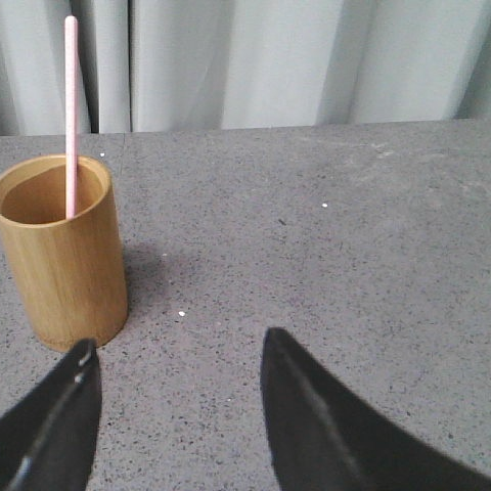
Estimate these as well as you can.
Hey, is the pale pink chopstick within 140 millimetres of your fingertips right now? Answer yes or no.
No

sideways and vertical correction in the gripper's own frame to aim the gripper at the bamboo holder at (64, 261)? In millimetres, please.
Left by 75 millimetres, down by 57 millimetres

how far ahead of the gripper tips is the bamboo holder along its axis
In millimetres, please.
About 194 millimetres

